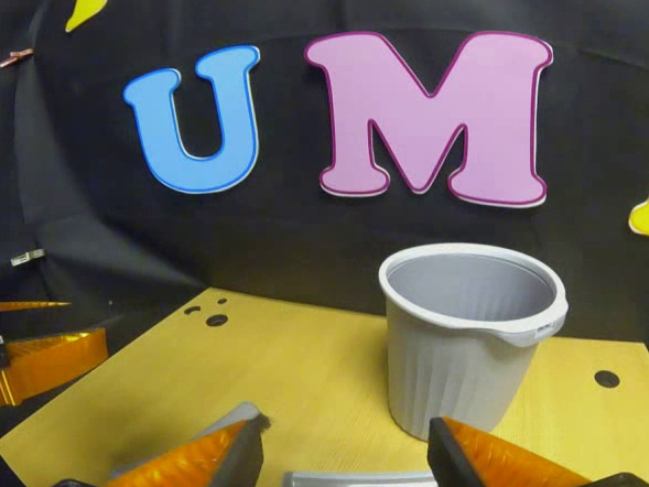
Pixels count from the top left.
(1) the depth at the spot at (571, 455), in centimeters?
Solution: Roughly 30.4 centimeters.
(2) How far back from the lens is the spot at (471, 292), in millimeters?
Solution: I'd say 471 millimeters.
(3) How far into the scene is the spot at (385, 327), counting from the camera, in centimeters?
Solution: Roughly 68.4 centimeters.
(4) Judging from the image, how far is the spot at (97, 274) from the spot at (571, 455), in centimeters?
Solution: About 114.3 centimeters.
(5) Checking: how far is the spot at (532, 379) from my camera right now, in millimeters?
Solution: The spot at (532, 379) sits about 476 millimeters away.
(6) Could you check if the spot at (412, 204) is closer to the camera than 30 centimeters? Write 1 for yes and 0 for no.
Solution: 0
